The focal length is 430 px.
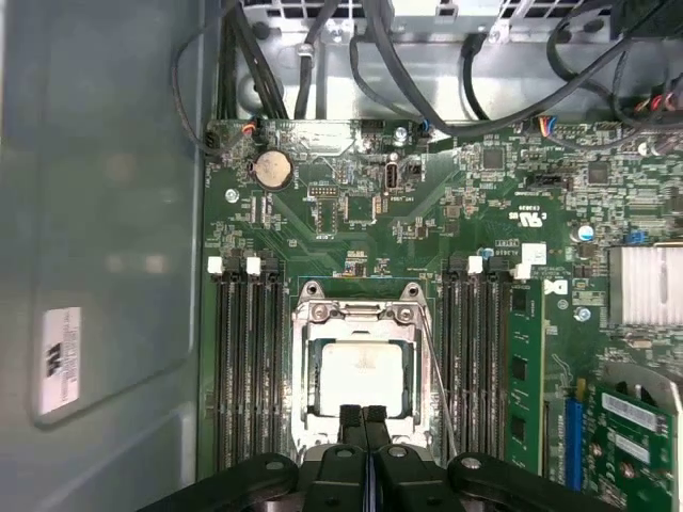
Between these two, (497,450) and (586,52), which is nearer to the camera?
(497,450)

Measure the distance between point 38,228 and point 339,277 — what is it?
147 millimetres

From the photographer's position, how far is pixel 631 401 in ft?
0.595

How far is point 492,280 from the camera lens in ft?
0.736

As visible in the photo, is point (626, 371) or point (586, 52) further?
point (586, 52)

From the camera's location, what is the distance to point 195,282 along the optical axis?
0.761 ft

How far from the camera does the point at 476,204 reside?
0.235m

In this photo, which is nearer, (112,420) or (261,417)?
(112,420)

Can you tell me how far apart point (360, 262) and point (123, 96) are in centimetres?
13.6

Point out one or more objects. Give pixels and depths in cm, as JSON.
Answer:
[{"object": "circuit board", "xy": [352, 240], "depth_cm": 23.6}, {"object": "cpu cover", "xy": [359, 312], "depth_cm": 22.9}, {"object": "case wall", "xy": [107, 213], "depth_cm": 15.1}]

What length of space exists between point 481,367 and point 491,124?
131mm

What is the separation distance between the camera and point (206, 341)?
0.236 metres

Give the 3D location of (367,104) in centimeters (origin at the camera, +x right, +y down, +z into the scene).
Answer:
(1.7, -9.4, 25.2)

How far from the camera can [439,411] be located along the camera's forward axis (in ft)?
0.754

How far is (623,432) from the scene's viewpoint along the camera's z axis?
0.608ft

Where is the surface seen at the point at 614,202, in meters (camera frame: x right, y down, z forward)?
(0.152, -0.033, 0.232)

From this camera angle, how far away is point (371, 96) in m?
0.243

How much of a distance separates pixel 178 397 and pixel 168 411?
0.012 metres
